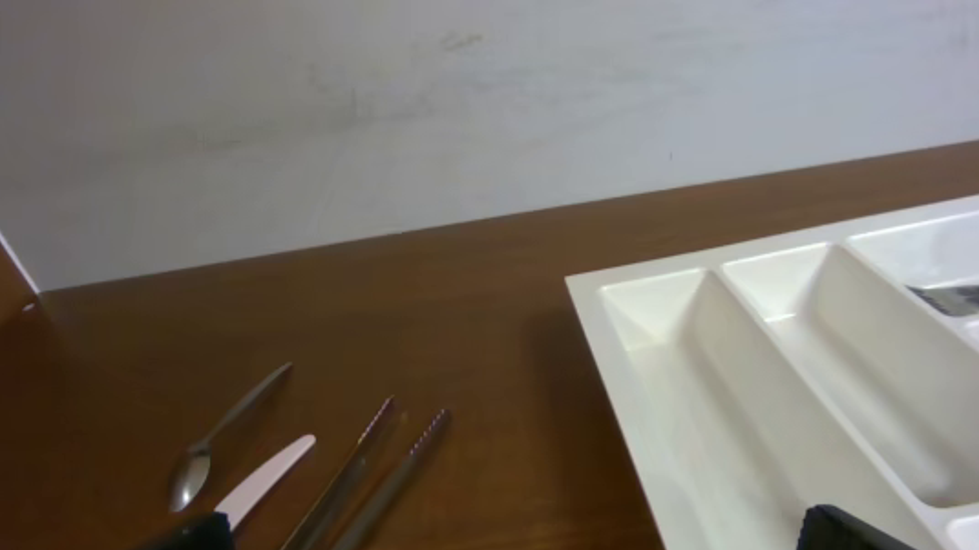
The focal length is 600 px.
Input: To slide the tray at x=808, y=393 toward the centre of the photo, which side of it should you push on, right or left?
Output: right
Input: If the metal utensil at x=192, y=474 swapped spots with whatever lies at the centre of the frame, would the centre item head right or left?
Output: left
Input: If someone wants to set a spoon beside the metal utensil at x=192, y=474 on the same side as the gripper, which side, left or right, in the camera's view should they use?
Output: right
